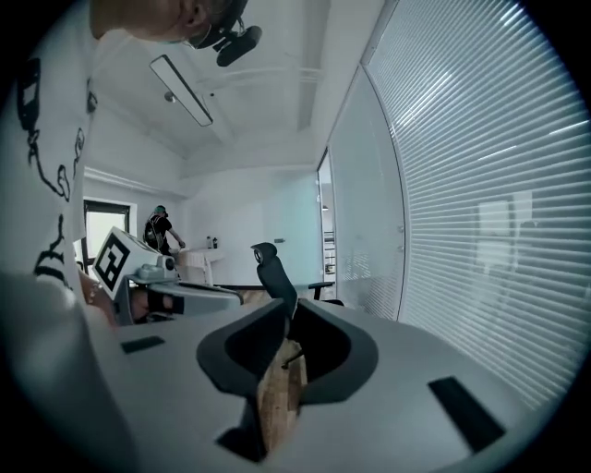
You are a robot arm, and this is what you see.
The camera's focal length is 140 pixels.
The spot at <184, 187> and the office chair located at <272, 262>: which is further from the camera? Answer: The spot at <184, 187> is more distant.
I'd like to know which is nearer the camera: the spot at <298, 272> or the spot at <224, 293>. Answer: The spot at <224, 293> is closer.
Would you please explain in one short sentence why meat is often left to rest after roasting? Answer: Resting helps the meat keep more of its juices when it is cut.
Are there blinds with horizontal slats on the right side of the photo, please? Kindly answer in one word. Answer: Yes
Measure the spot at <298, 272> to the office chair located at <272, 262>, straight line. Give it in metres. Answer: Approximately 1.60 m.
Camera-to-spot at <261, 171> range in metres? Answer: Somewhere near 2.78 m.
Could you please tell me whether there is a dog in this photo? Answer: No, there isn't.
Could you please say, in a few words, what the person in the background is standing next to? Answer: A white table
